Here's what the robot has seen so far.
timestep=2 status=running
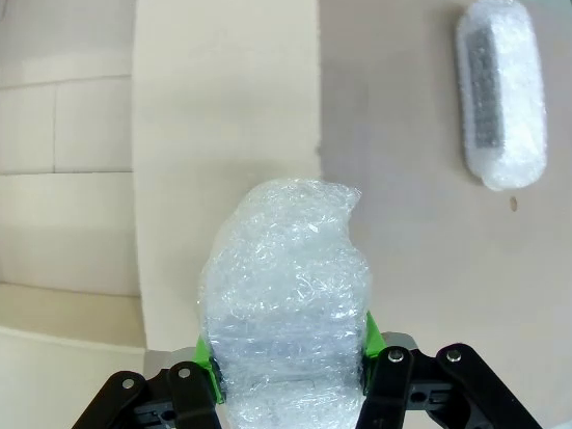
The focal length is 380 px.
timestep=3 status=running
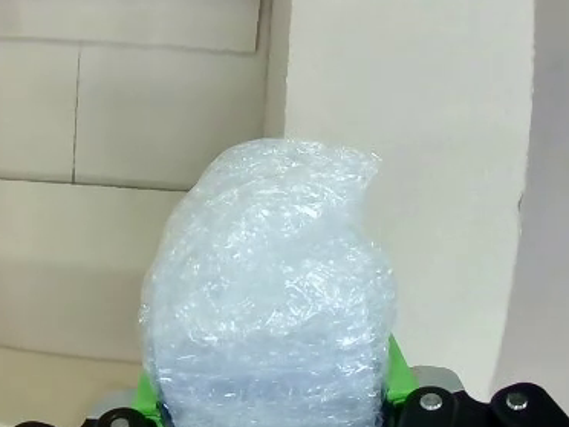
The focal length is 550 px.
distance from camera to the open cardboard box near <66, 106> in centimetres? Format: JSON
{"answer_cm": 33.7}
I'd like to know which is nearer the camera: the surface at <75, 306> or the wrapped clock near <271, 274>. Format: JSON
{"answer": "wrapped clock near <271, 274>"}
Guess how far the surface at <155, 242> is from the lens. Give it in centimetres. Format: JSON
{"answer_cm": 35.6}
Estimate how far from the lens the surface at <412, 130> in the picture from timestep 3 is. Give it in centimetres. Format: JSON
{"answer_cm": 25.1}
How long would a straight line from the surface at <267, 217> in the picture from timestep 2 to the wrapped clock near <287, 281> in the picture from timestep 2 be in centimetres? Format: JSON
{"answer_cm": 2.3}
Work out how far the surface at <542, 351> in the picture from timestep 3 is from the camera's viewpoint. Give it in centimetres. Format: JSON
{"answer_cm": 40.4}
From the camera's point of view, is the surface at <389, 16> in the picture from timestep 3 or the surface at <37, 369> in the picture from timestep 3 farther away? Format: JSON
{"answer": "surface at <37, 369> in the picture from timestep 3"}
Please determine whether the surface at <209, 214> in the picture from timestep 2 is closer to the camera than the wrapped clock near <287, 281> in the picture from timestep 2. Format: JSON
{"answer": false}
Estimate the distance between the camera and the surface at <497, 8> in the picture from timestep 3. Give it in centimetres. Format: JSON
{"answer_cm": 24.3}
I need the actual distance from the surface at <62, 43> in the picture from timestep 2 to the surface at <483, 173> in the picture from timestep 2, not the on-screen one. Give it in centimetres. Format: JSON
{"answer_cm": 43.0}
